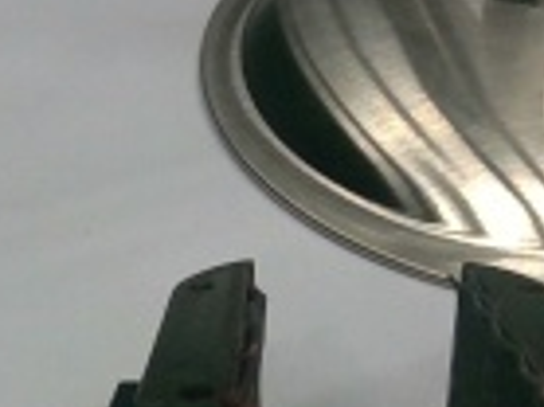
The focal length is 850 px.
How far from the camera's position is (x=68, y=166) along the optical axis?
17.7 centimetres

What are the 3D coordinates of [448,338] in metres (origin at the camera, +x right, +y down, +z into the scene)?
(0.030, 0.023, 0.145)

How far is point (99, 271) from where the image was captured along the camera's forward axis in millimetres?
156

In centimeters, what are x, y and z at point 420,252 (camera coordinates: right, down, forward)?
(2.7, 0.9, 15.6)

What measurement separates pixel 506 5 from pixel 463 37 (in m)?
0.011

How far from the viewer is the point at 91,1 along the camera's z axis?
8.71 inches

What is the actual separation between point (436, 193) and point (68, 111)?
0.082 metres

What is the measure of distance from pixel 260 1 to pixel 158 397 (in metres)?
0.153

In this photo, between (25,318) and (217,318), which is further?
(25,318)

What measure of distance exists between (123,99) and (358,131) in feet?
0.176

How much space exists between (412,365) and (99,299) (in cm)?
5.6

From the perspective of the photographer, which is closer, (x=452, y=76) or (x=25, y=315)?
(x=25, y=315)

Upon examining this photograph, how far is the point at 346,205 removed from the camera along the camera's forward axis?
0.163 meters

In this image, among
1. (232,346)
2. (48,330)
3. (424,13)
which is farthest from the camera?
(424,13)

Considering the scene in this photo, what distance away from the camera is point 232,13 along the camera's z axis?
0.689ft

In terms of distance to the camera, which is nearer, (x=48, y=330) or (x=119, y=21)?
(x=48, y=330)

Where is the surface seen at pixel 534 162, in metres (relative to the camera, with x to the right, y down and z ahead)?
(0.051, -0.008, 0.169)

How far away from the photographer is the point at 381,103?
182 mm

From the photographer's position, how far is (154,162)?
0.178m

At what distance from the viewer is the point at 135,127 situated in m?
0.186

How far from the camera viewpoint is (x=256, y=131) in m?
0.179

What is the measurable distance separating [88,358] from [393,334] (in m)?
0.052

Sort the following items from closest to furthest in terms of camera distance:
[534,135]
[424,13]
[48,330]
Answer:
[48,330] → [534,135] → [424,13]
